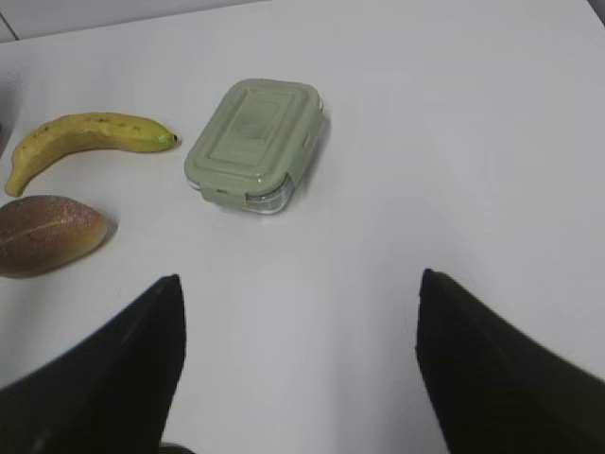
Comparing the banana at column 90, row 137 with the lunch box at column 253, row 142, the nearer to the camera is the lunch box.
